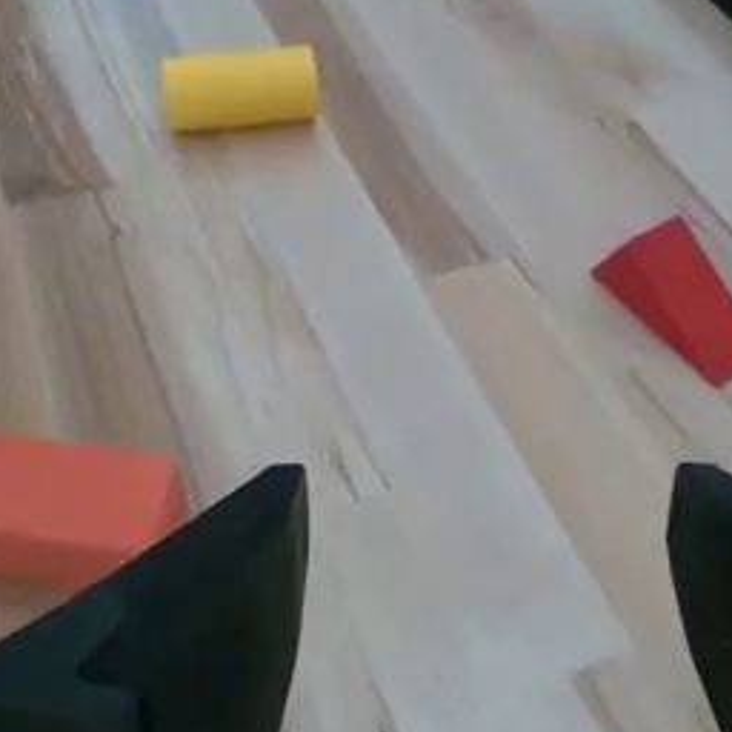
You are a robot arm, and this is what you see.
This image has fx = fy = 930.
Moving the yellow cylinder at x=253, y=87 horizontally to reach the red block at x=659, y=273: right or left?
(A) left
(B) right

(B)

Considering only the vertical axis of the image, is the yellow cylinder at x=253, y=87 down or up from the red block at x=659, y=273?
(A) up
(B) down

(A)

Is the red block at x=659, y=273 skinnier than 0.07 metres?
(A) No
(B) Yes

(B)

